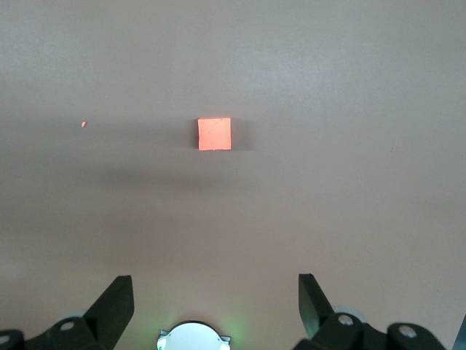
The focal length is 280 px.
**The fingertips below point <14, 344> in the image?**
No.

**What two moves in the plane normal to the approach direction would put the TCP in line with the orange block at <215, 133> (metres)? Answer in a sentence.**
Shift 0.023 m to the left and 0.097 m up.

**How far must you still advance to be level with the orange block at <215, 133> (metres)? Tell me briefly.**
0.384 m from the fingertips.

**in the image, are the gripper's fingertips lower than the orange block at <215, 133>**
Yes.

